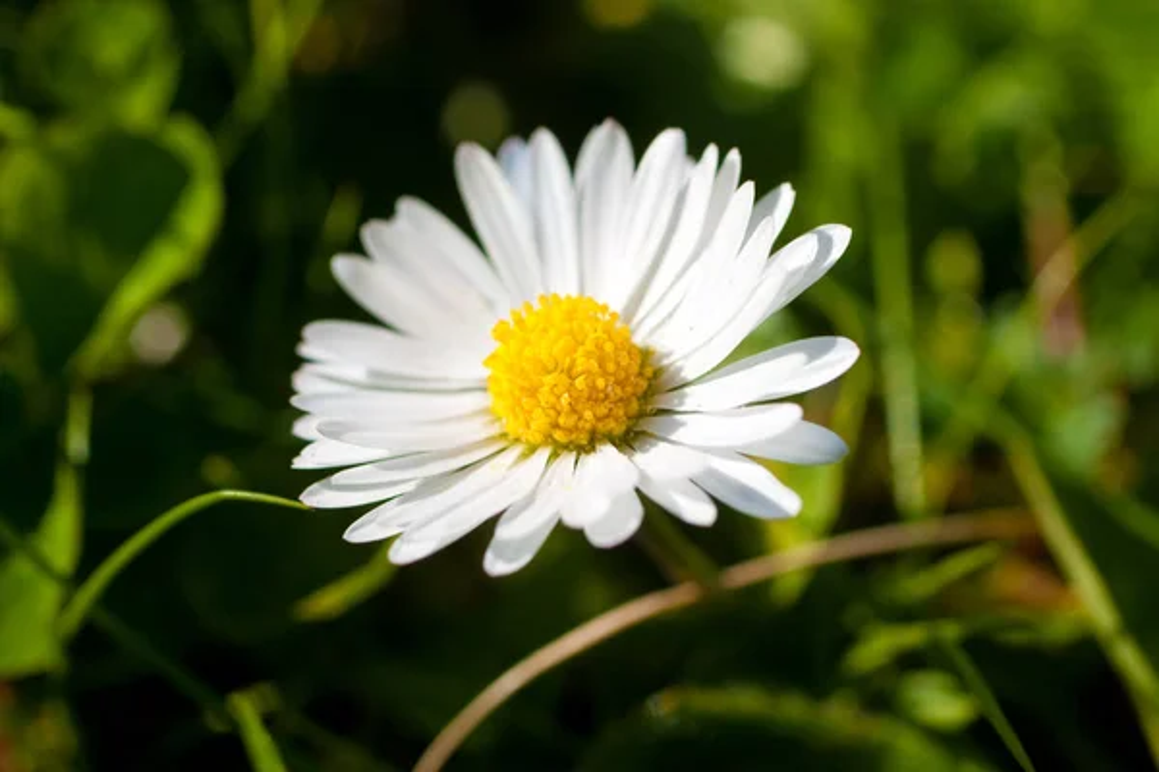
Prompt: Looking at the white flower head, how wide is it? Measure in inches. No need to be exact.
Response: I'd say 1 in.

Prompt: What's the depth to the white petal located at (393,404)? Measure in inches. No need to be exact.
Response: Estimated at 3 in.

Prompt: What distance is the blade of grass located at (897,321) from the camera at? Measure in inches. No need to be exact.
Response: Somewhere near 4 in.

